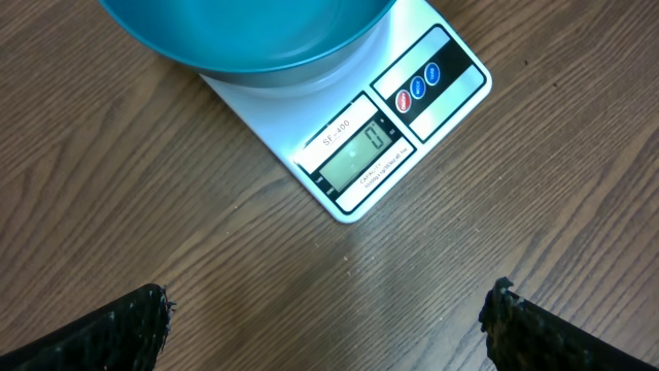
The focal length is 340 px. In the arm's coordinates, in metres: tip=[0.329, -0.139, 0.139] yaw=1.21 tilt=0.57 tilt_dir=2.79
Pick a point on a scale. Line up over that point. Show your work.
Scale: pixel (351, 125)
Where the gripper would land: (330, 257)
Gap right in the image ≈ 0.013 m
Gap up in the image ≈ 0.089 m
Image right, in the arm's axes = (cos(yaw), sin(yaw)) = (cos(1.21), sin(1.21)) = (0.353, 0.936)
Image up, in the arm's axes = (-sin(yaw), cos(yaw)) = (-0.936, 0.353)
Move = gap right × image right + gap up × image up = 0.013 × (0.353, 0.936) + 0.089 × (-0.936, 0.353) = (-0.079, 0.044) m
Goal = tip + move = (0.329, -0.139) + (-0.079, 0.044) = (0.250, -0.095) m
Distance to move = √((-0.079)² + 0.044²) = 0.090 m
Lined up before moving (within 0.02 m)? 0.090 ≥ 0.02, so no
